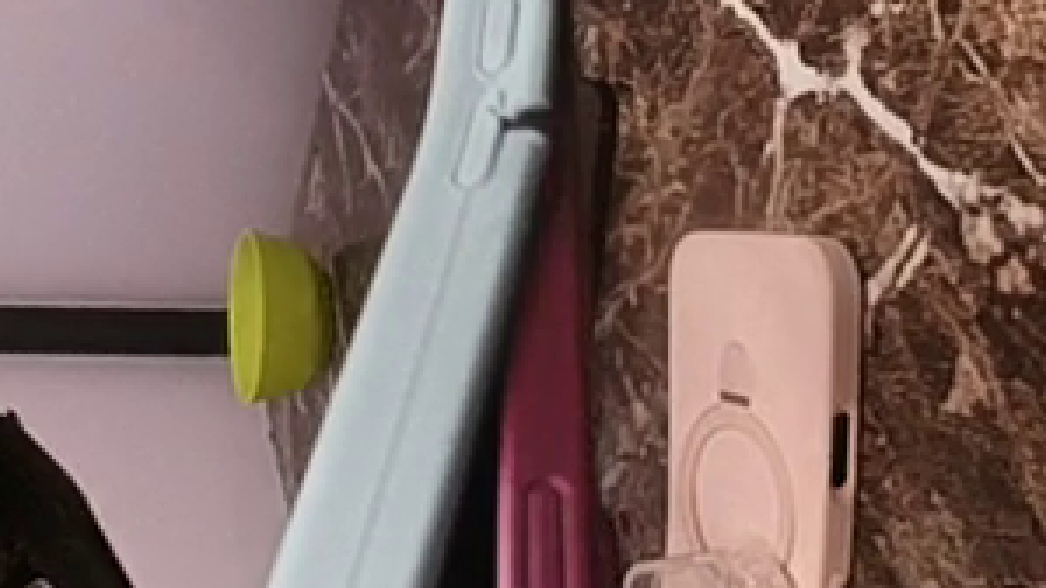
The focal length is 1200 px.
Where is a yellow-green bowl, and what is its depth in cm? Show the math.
Position in the image: (281, 295)
Endpoints: (279, 239), (279, 397)
Size in pixels = 397 - 239 = 158 px
True size ≈ 9.8 cm
Distance = focal length · true size / size in pixels = 1200 · 9.8 / 158 = 74.4 cm
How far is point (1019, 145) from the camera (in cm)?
24.6
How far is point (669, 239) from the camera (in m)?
0.38
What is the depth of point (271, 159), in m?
0.92
